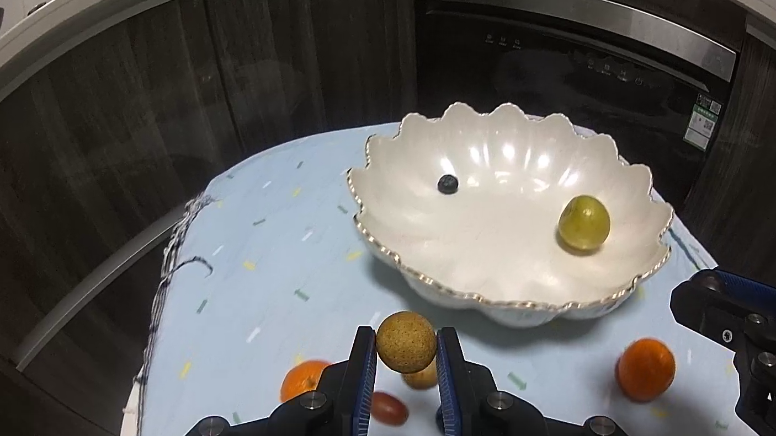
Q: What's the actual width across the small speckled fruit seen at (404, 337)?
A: roughly 2.0 centimeters
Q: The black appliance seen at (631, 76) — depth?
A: roughly 38.3 centimeters
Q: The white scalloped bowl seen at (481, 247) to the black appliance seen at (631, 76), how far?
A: roughly 39.7 centimeters
